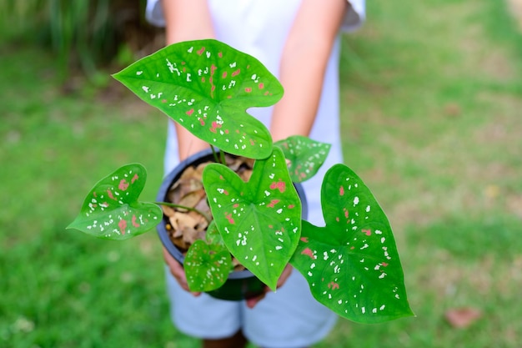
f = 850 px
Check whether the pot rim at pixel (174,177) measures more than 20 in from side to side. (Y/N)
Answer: N
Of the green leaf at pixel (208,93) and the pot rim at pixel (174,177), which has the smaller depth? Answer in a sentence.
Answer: From the camera's viewpoint, the closer of the green leaf at pixel (208,93) and the pot rim at pixel (174,177) is the green leaf.
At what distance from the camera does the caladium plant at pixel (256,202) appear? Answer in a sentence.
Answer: The depth at the caladium plant at pixel (256,202) is 35.3 in.
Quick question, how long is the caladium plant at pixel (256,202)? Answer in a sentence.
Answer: At full length, the caladium plant at pixel (256,202) measures close to 15.4 in.
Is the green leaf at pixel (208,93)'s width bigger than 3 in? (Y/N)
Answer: Y
